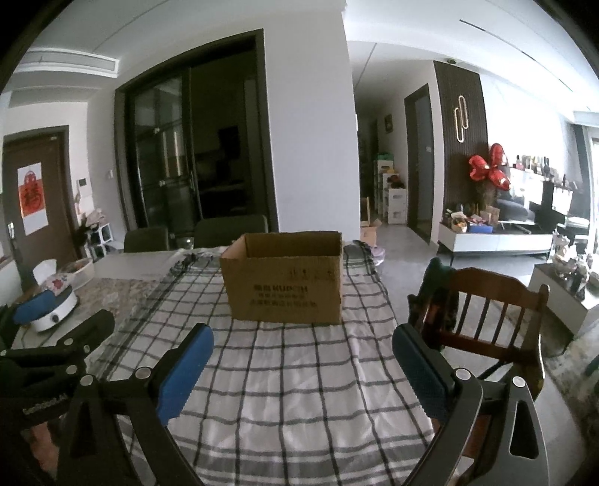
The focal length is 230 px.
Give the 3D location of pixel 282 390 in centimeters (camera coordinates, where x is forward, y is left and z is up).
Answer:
(30.9, 3.2, -20.3)

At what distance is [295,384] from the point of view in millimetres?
318

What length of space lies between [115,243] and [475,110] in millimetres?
4166

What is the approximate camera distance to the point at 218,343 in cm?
41.2

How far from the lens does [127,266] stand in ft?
2.742

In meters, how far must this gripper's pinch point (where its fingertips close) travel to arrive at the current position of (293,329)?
0.334

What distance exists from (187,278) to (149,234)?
56.6 cm

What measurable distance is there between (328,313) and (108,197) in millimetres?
2457

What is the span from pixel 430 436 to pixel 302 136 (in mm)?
1615

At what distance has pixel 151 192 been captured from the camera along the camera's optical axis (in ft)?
5.772

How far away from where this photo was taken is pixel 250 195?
1818 mm

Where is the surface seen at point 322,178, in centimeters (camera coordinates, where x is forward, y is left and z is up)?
(152.0, -13.7, 54.6)

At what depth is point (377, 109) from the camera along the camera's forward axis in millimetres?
3705

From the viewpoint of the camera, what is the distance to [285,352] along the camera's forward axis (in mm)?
387

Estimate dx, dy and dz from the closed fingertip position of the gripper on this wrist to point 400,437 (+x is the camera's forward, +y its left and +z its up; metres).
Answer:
(0.081, -0.125, -0.196)

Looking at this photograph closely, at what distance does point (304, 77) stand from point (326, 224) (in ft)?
3.600

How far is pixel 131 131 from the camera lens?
1491 millimetres

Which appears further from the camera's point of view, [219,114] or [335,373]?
[219,114]

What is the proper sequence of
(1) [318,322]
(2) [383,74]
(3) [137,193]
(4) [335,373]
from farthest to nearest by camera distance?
(2) [383,74], (3) [137,193], (1) [318,322], (4) [335,373]

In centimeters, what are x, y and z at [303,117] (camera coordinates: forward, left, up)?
(135.8, -0.3, 94.7)

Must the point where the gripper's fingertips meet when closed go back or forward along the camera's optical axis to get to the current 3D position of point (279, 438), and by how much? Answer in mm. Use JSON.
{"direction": "forward", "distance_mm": 101}

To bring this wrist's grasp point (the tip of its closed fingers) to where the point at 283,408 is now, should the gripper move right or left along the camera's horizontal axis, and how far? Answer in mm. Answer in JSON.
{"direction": "left", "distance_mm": 29}

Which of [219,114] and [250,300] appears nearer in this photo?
[250,300]

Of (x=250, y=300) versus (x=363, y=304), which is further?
(x=363, y=304)

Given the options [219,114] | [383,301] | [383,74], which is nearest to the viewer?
[383,301]

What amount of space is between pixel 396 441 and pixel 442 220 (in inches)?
99.84

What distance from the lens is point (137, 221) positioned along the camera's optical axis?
1847 millimetres
